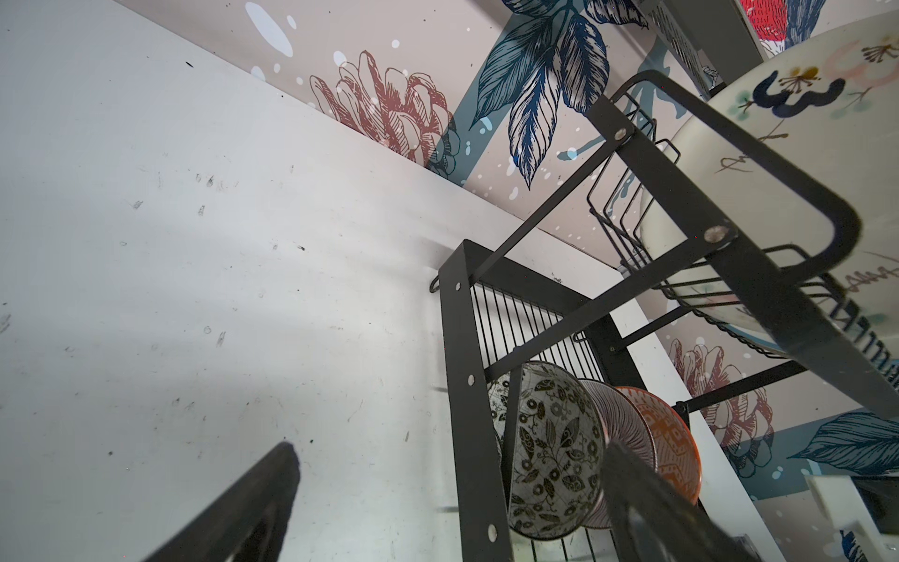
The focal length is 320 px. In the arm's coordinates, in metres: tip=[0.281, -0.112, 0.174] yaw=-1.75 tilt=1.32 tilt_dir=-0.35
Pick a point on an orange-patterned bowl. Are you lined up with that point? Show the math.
Orange-patterned bowl: at (675, 446)
Where the gripper would land, going straight down: (293, 544)
Gap right in the picture ≈ 0.281 m
Gap up in the picture ≈ 0.069 m
Picture right, in the arm's axes = (cos(yaw), sin(yaw)) = (cos(-1.75), sin(-1.75)) = (-0.178, -0.984)
Picture up, in the arm's axes = (-sin(yaw), cos(yaw)) = (0.984, -0.178)
Move = gap right × picture right + gap up × picture up = 0.281 × (-0.178, -0.984) + 0.069 × (0.984, -0.178) = (0.018, -0.289) m
Goal = tip + move = (0.281, -0.112) + (0.018, -0.289) = (0.299, -0.401) m
Length of the move = √(0.018² + (-0.289)²) = 0.290 m
Lined up (within 0.02 m)? 0.290 ≥ 0.02, so no
